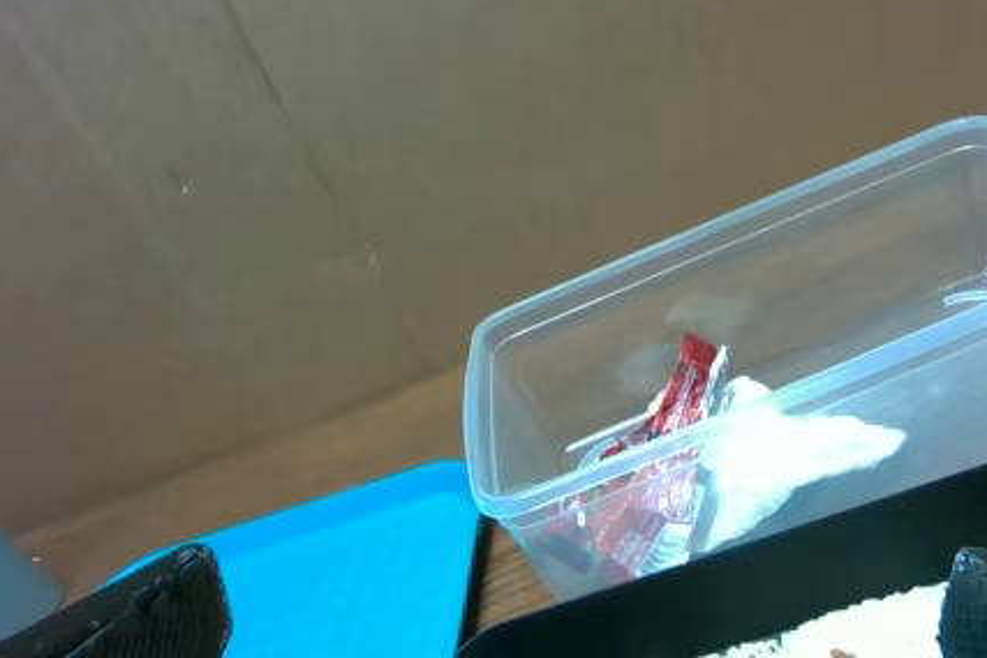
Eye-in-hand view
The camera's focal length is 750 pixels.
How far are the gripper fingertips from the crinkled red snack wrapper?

approx. 196 mm

